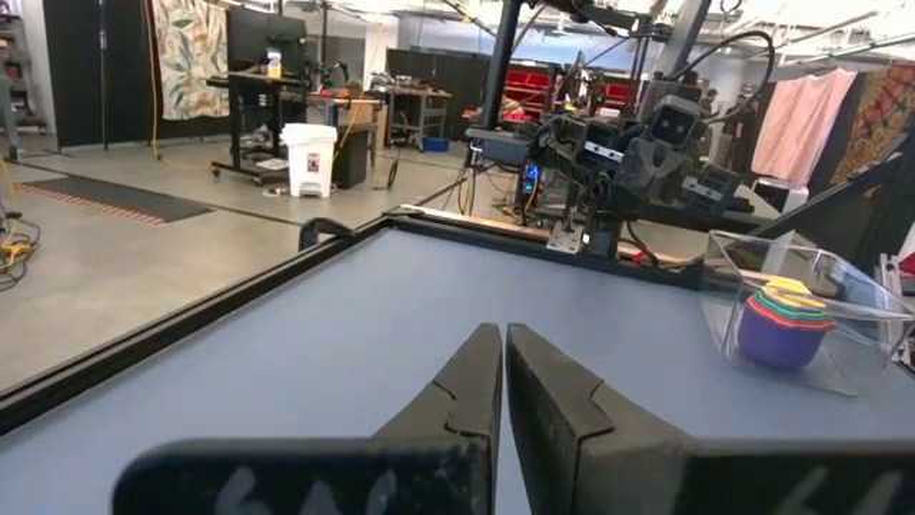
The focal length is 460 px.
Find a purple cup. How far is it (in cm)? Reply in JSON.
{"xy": [779, 345], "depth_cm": 46.7}
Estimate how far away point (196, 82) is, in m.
5.28
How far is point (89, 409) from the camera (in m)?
0.33
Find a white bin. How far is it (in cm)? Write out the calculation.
Location: (309, 138)
Endpoints: (308, 125), (308, 193)
Apparent size = 193 - 125 = 68 px
True size ≈ 58.8 cm
Distance from the camera = focal length · true size / apparent size = 460 · 58.8 / 68 = 397.8 cm
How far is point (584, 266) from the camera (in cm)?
73.7
